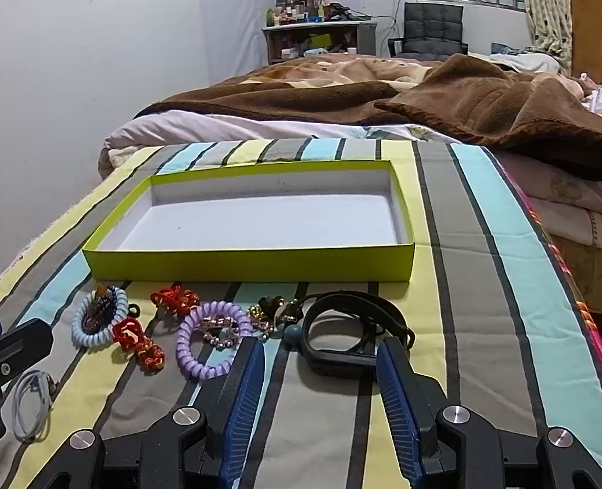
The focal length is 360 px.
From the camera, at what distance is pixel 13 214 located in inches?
40.27

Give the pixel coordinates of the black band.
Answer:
(350, 333)

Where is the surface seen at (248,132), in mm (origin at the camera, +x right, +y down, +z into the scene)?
(-109, -231, 709)

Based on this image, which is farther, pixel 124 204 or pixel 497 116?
pixel 497 116

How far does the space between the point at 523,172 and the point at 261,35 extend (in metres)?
2.332

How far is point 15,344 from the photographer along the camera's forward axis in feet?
0.371

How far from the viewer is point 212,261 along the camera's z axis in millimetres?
258

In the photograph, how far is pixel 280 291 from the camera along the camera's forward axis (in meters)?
0.260

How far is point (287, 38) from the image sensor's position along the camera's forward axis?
241.4 cm

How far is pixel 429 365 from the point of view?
19.2cm

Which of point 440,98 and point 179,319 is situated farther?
point 440,98

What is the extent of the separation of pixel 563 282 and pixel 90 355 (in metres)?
0.361

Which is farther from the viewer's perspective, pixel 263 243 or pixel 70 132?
pixel 70 132

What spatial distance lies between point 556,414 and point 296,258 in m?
0.198

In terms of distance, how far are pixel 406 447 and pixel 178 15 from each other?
206.5 centimetres

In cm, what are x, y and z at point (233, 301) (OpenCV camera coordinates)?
(-4.9, 4.1, 25.4)

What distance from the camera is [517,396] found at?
16.1 centimetres

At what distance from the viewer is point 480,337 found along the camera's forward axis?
20.2 centimetres
